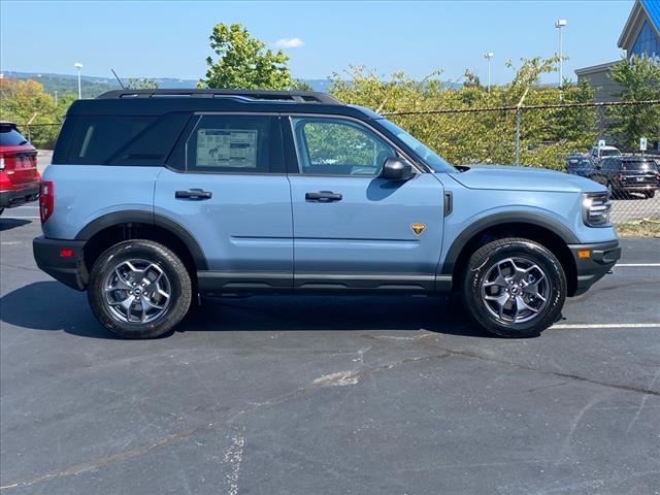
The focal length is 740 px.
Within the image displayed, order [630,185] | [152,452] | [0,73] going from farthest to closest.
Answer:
1. [0,73]
2. [630,185]
3. [152,452]

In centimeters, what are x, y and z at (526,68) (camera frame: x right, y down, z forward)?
(365, -332, 1373)

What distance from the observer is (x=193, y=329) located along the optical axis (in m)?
6.46

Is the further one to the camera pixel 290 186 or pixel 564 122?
pixel 564 122

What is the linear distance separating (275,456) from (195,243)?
2486 mm

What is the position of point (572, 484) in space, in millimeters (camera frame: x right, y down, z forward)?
(1156, 1127, 3520)

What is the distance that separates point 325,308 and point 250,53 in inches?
496

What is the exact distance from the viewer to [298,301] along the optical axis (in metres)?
7.36

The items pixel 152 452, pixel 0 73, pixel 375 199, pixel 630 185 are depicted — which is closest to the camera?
pixel 152 452

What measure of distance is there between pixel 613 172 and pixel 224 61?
400 inches

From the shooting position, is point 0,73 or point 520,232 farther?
point 0,73

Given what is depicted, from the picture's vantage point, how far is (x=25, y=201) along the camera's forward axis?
1260cm

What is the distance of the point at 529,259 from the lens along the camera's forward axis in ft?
19.3

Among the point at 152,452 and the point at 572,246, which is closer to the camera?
the point at 152,452

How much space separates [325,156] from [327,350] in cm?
158

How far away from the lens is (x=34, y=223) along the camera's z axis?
13266 mm

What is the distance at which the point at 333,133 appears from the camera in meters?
6.04

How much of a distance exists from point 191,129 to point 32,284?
344cm

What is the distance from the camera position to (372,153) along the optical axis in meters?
5.98

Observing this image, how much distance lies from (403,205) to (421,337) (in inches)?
43.3

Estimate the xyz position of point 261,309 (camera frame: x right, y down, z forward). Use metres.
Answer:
(-0.66, 0.60, 7.06)

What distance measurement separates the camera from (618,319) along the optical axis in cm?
649

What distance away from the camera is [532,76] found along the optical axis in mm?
13773
